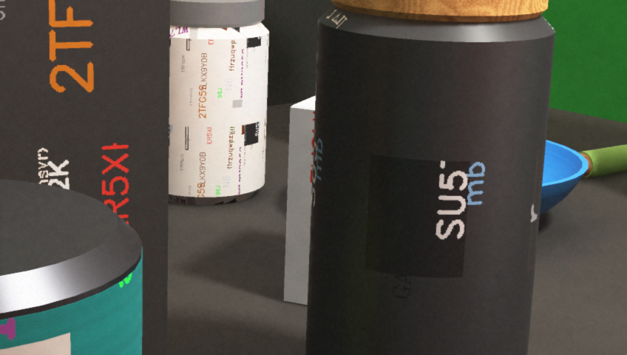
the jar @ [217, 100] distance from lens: 25.3 inches
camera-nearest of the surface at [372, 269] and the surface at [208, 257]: the surface at [372, 269]
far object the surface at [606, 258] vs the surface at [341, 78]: the surface at [606, 258]
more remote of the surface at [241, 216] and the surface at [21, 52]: the surface at [241, 216]
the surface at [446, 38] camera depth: 14.1 inches
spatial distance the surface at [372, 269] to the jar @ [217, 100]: 11.1 inches
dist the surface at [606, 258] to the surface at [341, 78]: 10.6 inches
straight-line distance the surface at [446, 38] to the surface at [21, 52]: 4.8 inches
